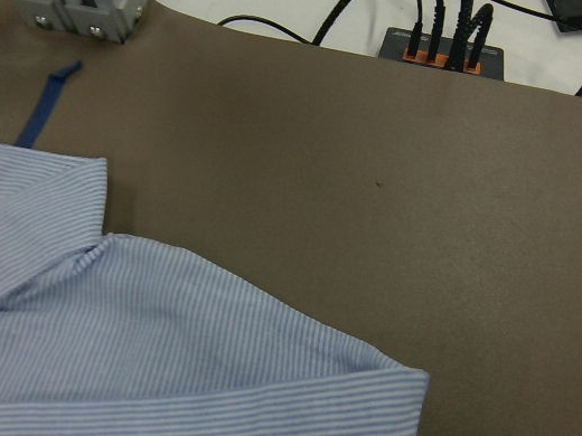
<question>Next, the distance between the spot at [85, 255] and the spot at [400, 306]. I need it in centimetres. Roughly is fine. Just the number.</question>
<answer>15</answer>
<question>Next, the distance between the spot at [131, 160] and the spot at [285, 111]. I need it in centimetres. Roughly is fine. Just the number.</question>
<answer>9</answer>
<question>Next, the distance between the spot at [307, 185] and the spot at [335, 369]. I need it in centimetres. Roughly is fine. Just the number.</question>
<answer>9</answer>
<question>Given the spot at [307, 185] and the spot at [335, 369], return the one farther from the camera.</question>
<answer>spot at [307, 185]</answer>
